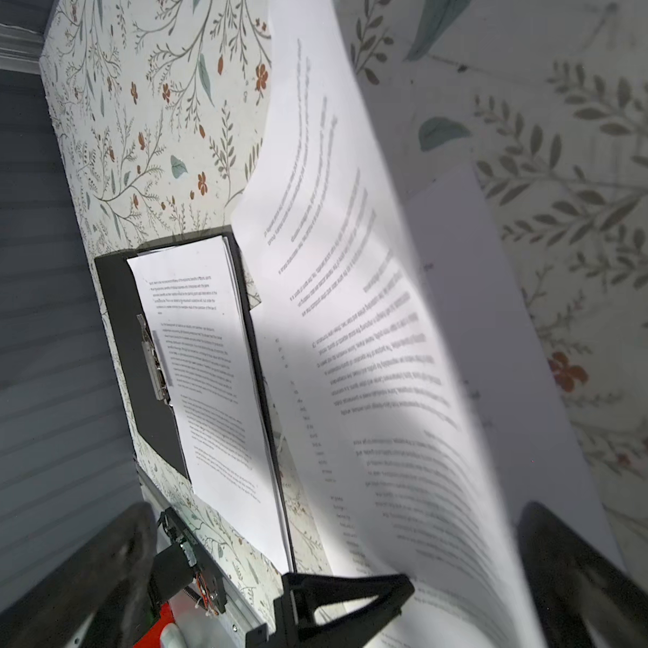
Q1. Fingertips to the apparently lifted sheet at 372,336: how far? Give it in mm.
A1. approx 114 mm

